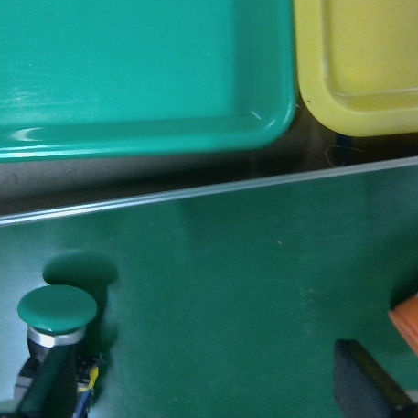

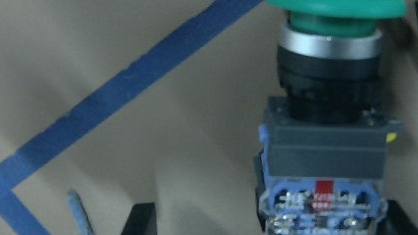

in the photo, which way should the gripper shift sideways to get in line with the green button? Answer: right
